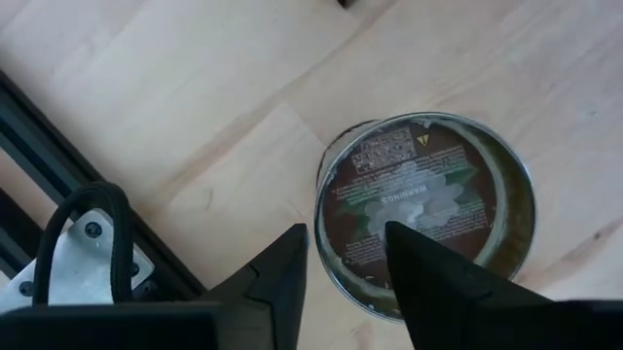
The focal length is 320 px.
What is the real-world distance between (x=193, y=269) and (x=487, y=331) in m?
0.184

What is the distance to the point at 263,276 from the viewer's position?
68 mm

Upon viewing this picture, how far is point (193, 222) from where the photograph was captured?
0.642 feet

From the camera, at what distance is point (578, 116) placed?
18.6cm

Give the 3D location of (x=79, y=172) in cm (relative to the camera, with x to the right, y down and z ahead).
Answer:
(-13.4, -0.3, 17.9)

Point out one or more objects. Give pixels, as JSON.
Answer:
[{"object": "clear glass jar", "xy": [425, 208]}]

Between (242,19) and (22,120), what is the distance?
13.3 centimetres

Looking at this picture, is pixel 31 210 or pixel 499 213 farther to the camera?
pixel 31 210

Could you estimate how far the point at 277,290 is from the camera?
0.204 ft

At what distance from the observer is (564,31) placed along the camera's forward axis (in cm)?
17.9

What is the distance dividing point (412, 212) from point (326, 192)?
0.107 ft

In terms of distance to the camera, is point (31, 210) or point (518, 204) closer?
point (518, 204)

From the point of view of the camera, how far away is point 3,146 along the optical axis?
17.0 centimetres

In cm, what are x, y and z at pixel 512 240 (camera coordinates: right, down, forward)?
(6.9, 2.2, 10.9)

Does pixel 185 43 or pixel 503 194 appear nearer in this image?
pixel 503 194

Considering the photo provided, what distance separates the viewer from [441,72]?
0.182m

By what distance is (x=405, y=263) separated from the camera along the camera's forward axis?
0.087 m

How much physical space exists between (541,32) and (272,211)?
189 mm
